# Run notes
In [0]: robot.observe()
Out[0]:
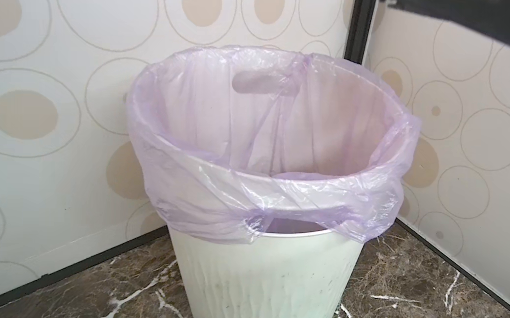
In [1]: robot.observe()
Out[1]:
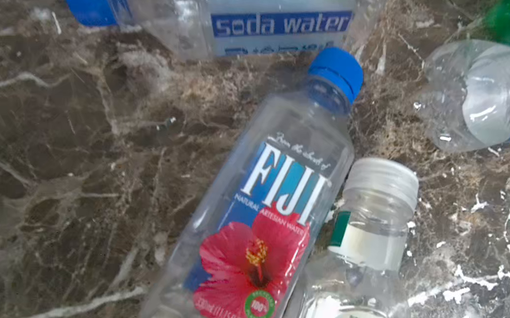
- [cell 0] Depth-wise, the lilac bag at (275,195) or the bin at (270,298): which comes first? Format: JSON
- {"estimate": "lilac bag"}
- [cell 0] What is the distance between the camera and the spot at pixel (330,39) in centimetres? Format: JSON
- {"estimate_cm": 67.0}
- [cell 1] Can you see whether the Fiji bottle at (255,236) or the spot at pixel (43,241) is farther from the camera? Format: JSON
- {"estimate": "spot at pixel (43,241)"}
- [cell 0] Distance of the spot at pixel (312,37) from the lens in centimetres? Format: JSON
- {"estimate_cm": 64.4}
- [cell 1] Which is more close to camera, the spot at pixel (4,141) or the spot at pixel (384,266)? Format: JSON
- {"estimate": "spot at pixel (384,266)"}
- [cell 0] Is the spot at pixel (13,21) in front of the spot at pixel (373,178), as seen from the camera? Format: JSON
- {"estimate": false}
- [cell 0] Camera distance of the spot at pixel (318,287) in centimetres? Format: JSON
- {"estimate_cm": 33.0}
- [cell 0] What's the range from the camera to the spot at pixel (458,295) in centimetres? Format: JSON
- {"estimate_cm": 48.7}
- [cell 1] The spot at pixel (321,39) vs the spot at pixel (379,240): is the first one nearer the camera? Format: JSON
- {"estimate": false}
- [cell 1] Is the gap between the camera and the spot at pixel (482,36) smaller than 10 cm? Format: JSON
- {"estimate": false}
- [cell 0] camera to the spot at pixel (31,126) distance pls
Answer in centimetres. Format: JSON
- {"estimate_cm": 47.8}
